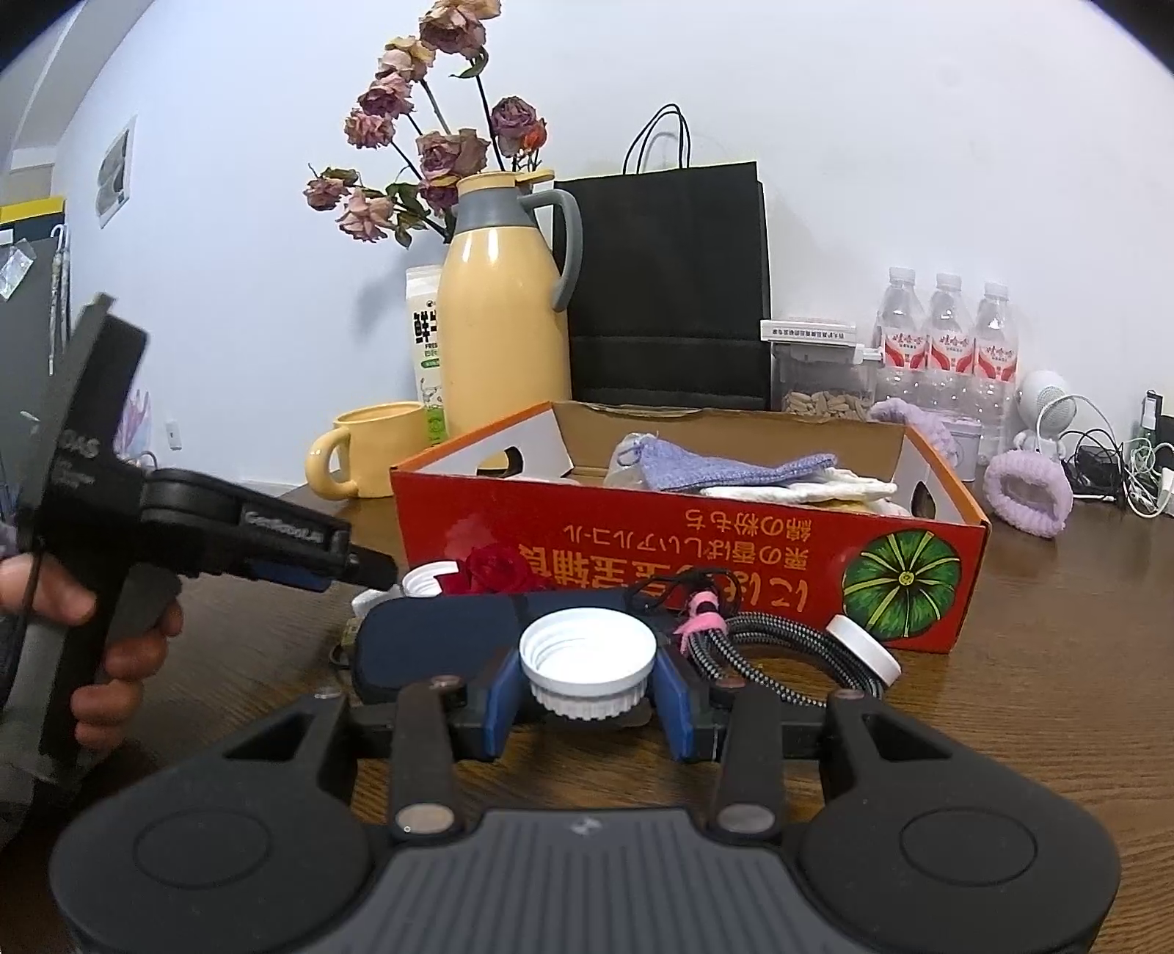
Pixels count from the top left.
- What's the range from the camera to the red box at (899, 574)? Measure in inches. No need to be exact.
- Somewhere near 9in.
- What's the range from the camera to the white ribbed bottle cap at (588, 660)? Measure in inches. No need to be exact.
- Somewhere near 5in.
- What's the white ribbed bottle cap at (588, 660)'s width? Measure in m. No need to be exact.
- About 0.03m, judging by the image.
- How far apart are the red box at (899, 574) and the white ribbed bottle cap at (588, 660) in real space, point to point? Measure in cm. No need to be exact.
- Somewhere around 17cm.
